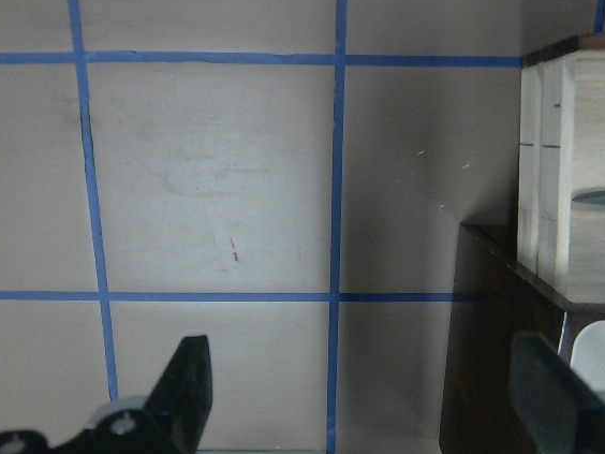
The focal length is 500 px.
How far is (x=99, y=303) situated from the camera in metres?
0.512

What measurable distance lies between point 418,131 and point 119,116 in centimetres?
28.5

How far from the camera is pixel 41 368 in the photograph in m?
0.527

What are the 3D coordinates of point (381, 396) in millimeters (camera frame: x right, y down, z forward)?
(84, 180, 528)

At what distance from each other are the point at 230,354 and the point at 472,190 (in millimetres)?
297

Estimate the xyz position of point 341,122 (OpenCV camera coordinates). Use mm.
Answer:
(37, -100, 471)

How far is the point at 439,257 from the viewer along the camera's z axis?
497mm

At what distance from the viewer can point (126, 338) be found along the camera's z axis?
519 millimetres

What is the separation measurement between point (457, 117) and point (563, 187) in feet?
0.494

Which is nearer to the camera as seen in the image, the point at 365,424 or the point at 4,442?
the point at 4,442

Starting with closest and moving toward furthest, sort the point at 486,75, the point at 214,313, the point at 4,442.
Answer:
1. the point at 4,442
2. the point at 486,75
3. the point at 214,313

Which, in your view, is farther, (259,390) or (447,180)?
(259,390)

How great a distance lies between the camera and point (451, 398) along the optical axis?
50.0 cm

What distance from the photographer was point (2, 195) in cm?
49.2

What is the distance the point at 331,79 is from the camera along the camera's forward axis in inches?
18.24

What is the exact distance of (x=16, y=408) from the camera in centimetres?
53.6

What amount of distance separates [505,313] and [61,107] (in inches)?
17.10

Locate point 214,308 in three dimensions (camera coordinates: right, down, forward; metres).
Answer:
(-0.090, 0.083, 0.511)

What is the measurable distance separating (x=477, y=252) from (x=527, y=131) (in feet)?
0.372

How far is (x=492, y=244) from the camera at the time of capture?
1.434ft

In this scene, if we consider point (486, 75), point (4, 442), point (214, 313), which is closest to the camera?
point (4, 442)

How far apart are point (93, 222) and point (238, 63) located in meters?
0.210
